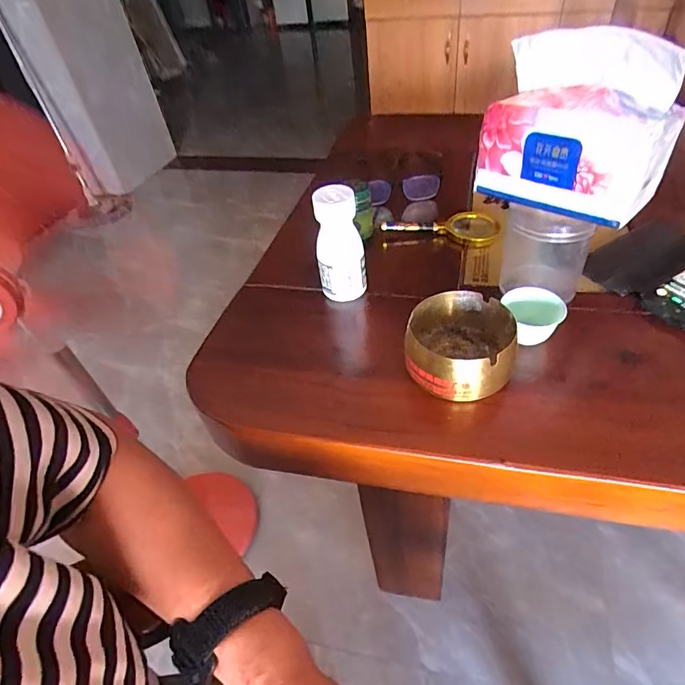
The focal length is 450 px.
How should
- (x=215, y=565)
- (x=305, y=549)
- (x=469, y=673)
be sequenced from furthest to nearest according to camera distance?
(x=305, y=549)
(x=469, y=673)
(x=215, y=565)

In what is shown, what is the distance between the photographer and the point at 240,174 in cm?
224.3

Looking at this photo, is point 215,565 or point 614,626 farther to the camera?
point 614,626

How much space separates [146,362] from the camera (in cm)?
152.4

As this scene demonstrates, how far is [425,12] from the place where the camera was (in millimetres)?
2034

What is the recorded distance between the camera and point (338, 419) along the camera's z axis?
1.253 feet

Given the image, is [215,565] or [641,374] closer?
[215,565]

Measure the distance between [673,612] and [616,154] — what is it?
92.6cm

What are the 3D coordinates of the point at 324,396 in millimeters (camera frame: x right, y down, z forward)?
(-16, 50, 405)

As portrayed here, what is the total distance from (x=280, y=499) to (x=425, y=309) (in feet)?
2.692

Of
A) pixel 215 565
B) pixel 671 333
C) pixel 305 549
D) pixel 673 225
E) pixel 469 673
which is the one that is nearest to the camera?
pixel 215 565

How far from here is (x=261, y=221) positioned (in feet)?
7.524

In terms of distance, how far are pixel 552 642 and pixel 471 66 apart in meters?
2.514

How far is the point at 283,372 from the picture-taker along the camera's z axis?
428mm

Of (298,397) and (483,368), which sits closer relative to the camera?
(483,368)

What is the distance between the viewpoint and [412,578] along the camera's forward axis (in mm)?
811

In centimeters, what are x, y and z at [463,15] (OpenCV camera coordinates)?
(56.3, -148.6, 214.6)

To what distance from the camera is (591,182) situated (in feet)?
1.233

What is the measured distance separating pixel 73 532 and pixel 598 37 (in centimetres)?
51.7

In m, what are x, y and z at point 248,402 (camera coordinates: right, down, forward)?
(-0.083, 0.056, 0.404)

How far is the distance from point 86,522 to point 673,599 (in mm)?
1057

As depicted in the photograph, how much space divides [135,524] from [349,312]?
297 mm

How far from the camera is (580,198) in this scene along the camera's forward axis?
387mm
